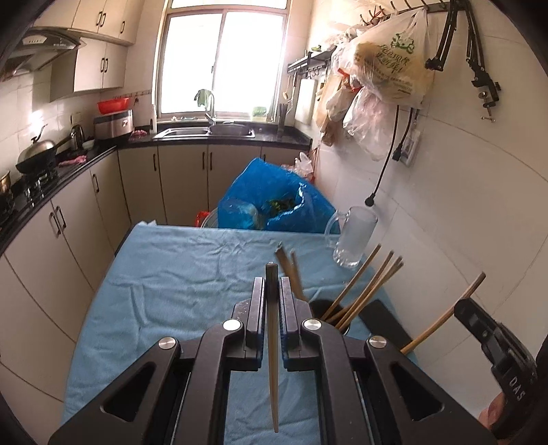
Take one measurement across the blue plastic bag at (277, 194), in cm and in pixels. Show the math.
Real size: about 39.7 cm
Opposite edges: (226, 192), (325, 197)
Size in pixels = sqrt((325 - 226)^2 + (197 - 192)^2) = 99 px
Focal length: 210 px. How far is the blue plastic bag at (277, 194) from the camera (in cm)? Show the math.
Distance = focal length * real size / size in pixels = 210 * 39.7 / 99 = 84.2 cm
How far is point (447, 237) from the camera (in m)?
0.39
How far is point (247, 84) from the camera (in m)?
1.60
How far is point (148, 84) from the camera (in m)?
1.34
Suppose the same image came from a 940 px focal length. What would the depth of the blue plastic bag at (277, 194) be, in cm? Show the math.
Distance = focal length * real size / size in pixels = 940 * 39.7 / 99 = 376.9 cm
